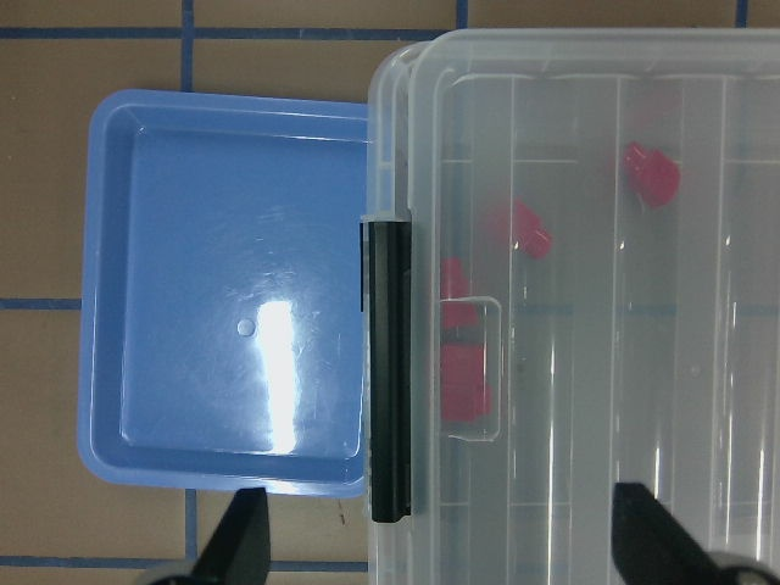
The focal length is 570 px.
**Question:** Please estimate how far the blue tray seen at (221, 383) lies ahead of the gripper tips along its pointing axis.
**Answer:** 339 mm

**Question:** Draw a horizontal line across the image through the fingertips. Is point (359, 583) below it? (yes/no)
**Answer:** Yes

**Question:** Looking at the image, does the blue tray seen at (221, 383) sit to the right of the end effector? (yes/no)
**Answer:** No

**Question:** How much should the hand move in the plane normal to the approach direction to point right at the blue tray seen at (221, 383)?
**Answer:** Left 169 mm, down 60 mm

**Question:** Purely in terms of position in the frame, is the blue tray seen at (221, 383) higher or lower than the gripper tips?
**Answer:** Higher

